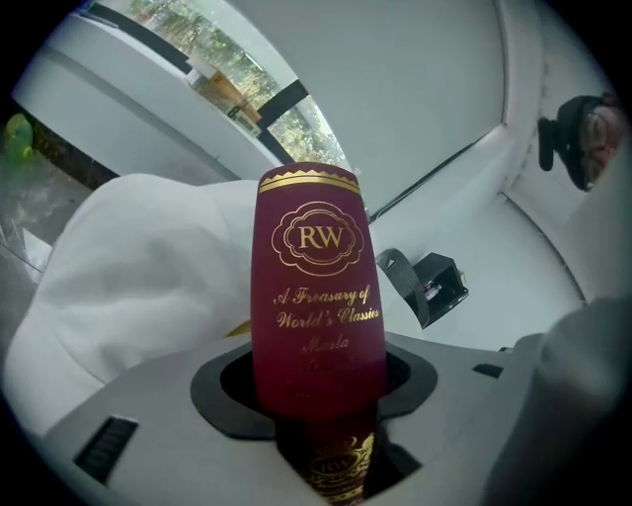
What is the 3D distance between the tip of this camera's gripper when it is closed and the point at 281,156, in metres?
0.691

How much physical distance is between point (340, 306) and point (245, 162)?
1.323 ft

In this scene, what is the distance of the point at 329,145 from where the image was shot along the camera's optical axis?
2.111ft

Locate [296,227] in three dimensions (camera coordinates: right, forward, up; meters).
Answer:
(-0.009, 0.067, 0.012)

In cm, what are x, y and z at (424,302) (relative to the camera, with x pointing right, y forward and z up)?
(75.6, 88.1, -34.2)

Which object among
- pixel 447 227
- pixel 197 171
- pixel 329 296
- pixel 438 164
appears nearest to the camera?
pixel 329 296

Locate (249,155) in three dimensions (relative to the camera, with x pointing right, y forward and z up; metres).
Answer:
(-0.163, 0.309, 0.242)

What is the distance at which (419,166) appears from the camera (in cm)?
78.3

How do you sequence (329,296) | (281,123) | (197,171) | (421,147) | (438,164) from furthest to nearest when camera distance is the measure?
(438,164) > (421,147) > (281,123) > (197,171) > (329,296)

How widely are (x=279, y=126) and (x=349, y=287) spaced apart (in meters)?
0.743

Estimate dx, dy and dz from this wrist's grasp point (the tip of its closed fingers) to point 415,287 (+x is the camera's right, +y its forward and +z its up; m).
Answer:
(0.678, 0.797, -0.175)

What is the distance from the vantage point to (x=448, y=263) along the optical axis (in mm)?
1012

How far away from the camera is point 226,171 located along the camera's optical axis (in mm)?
322

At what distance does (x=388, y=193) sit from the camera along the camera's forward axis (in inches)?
35.19

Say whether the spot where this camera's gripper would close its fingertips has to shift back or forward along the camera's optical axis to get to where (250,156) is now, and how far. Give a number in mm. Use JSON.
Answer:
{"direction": "forward", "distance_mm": 202}

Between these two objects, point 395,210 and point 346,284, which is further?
point 395,210

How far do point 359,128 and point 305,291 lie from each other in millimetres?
761

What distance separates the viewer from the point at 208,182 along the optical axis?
32.4 centimetres

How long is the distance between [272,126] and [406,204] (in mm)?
962

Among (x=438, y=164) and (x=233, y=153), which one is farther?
(x=438, y=164)

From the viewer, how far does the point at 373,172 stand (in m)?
0.736

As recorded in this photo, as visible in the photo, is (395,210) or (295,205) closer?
(295,205)

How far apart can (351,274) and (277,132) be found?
731 millimetres

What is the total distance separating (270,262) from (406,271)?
1.048 metres

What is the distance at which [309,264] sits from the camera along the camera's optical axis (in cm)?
6.5

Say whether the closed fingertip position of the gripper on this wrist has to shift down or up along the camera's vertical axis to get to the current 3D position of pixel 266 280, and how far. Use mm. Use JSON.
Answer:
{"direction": "up", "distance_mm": 41}

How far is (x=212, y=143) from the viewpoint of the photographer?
257 millimetres
